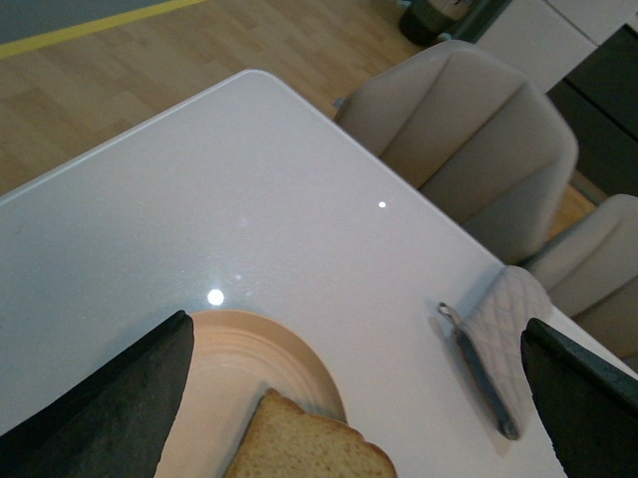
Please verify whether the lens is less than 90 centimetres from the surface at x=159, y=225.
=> Yes.
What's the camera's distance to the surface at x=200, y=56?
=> That's 160.8 centimetres.
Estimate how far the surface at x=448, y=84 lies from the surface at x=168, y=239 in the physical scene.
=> Roughly 60.8 centimetres.
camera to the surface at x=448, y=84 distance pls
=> Maybe 75.8 centimetres.
